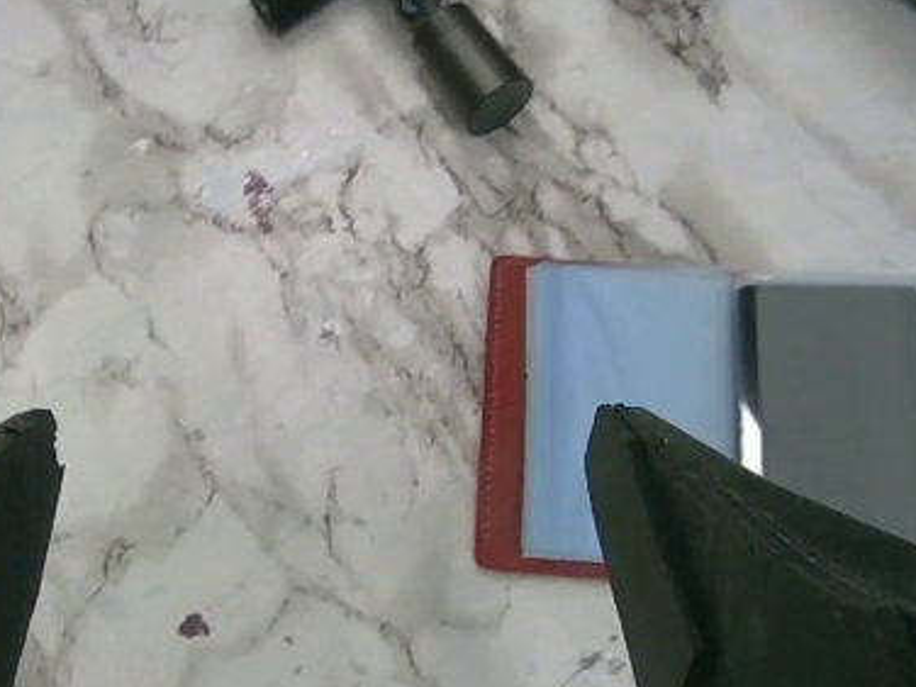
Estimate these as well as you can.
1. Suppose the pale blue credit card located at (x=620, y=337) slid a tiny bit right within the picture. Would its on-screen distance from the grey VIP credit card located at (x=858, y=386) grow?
no
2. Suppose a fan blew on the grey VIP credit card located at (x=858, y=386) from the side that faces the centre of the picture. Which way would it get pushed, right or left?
right
